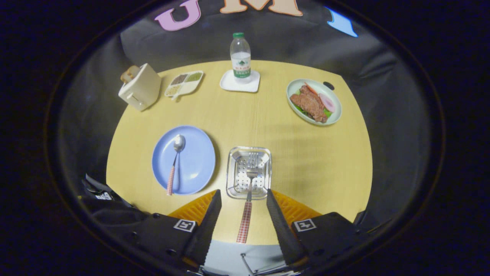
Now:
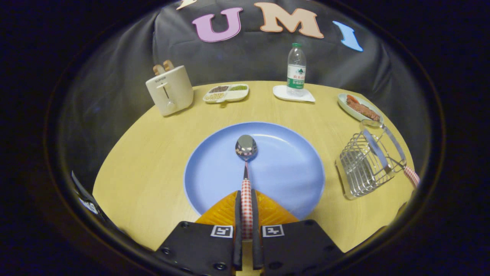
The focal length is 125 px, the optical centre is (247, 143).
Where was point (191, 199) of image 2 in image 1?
[158, 179]
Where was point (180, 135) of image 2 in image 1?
[151, 130]
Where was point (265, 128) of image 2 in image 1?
[193, 129]
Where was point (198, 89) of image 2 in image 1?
[166, 75]
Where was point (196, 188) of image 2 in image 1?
[159, 169]
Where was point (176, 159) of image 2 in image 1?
[150, 150]
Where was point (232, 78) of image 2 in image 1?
[196, 58]
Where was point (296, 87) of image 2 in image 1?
[240, 77]
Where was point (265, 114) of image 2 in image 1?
[203, 110]
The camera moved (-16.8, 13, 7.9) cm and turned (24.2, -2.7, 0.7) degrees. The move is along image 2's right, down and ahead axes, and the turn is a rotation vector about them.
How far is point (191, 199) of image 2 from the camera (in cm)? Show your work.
Match in image 1: (158, 179)
Lens distortion: too large to triangulate
Depth ≈ 13.6 cm
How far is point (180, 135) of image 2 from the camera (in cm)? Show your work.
Match in image 1: (151, 130)
Lens distortion: too large to triangulate
Depth ≈ 28.8 cm
